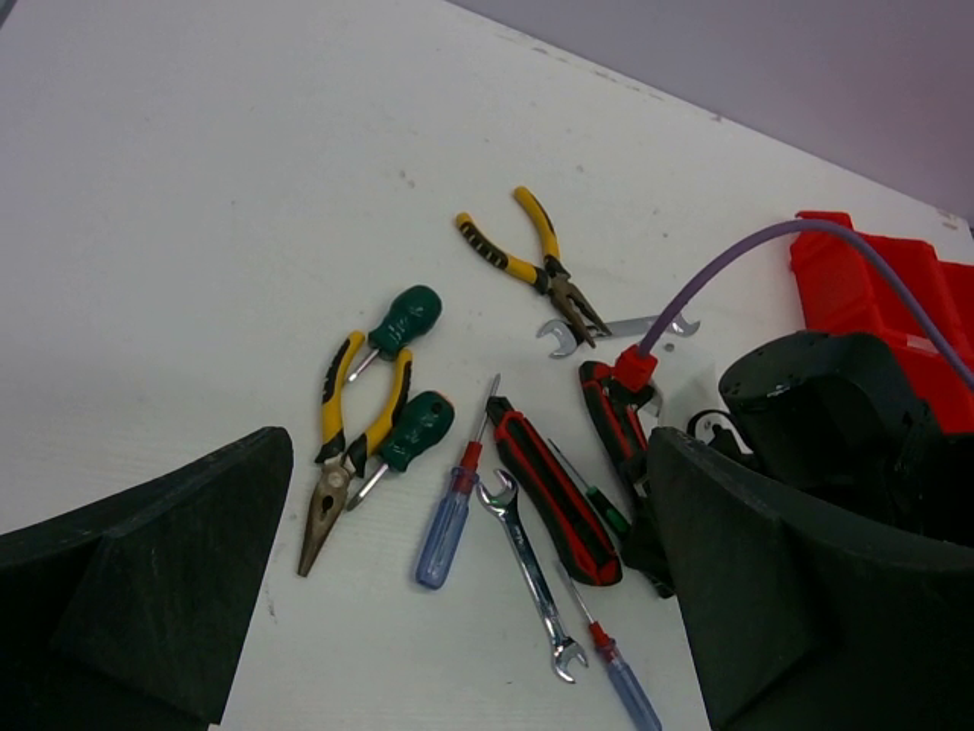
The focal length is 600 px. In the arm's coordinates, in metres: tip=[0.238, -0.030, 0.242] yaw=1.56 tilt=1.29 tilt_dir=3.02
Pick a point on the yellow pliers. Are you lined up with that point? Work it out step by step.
Yellow pliers: pixel (550, 277)
Where the gripper would land if lowered vertically: (335, 546)
Error right in the picture ≈ 0.155 m
Error up in the picture ≈ 0.223 m
Picture right, in the arm's axes = (cos(yaw), sin(yaw)) = (cos(1.56), sin(1.56)) = (0.011, 1.000)
Picture up, in the arm's axes = (-sin(yaw), cos(yaw)) = (-1.000, 0.011)
Move = error right · picture right + error up · picture up = 0.155 · (0.011, 1.000) + 0.223 · (-1.000, 0.011) = (-0.221, 0.157) m
Goal = tip + move = (0.238, -0.030) + (-0.221, 0.157) = (0.017, 0.127) m
Distance to move = √((-0.221)² + 0.157²) = 0.271 m
Lined up (within 0.02 m)? 0.271 ≥ 0.02, so no
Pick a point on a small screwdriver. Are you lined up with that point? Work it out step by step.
Small screwdriver: pixel (445, 533)
Where the gripper would land if lowered vertically: (335, 546)
Error right in the picture ≈ 0.068 m
Error up in the picture ≈ 0.009 m
Picture right, in the arm's axes = (cos(yaw), sin(yaw)) = (cos(1.56), sin(1.56)) = (0.011, 1.000)
Picture up, in the arm's axes = (-sin(yaw), cos(yaw)) = (-1.000, 0.011)
Move = error right · picture right + error up · picture up = 0.068 · (0.011, 1.000) + 0.009 · (-1.000, 0.011) = (-0.008, 0.068) m
Goal = tip + move = (0.238, -0.030) + (-0.008, 0.068) = (0.230, 0.038) m
Distance to move = √((-0.008)² + 0.068²) = 0.068 m
Lined up (within 0.02 m)? 0.068 ≥ 0.02, so no
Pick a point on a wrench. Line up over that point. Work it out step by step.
Wrench: pixel (502, 506)
Where the gripper would land if lowered vertically: (335, 546)
Error right in the picture ≈ 0.113 m
Error up in the picture ≈ 0.031 m
Picture right, in the arm's axes = (cos(yaw), sin(yaw)) = (cos(1.56), sin(1.56)) = (0.011, 1.000)
Picture up, in the arm's axes = (-sin(yaw), cos(yaw)) = (-1.000, 0.011)
Move = error right · picture right + error up · picture up = 0.113 · (0.011, 1.000) + 0.031 · (-1.000, 0.011) = (-0.030, 0.113) m
Goal = tip + move = (0.238, -0.030) + (-0.030, 0.113) = (0.208, 0.083) m
Distance to move = √((-0.030)² + 0.113²) = 0.117 m
Lined up to begin with (within 0.02 m)? 0.117 ≥ 0.02, so no
